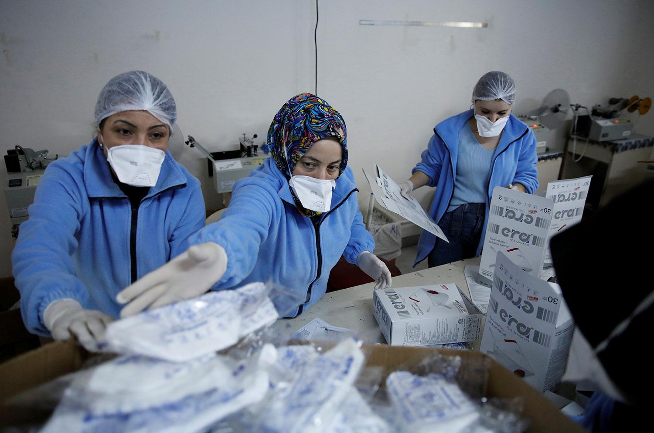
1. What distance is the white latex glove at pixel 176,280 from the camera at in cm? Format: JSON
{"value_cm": 64.4}
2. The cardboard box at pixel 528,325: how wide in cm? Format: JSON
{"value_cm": 16.4}
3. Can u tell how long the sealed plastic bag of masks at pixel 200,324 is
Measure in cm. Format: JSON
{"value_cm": 24.6}
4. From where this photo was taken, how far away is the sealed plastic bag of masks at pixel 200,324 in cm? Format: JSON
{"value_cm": 55.8}
